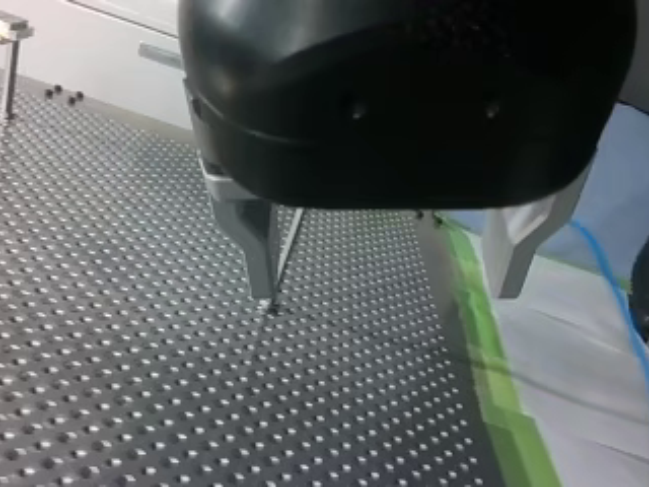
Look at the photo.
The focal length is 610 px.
### distance camera the spot at <29, 321>
about 17.0 inches

### distance camera the spot at <74, 74>
about 51.0 inches

### distance camera the spot at <564, 427>
about 21.1 inches

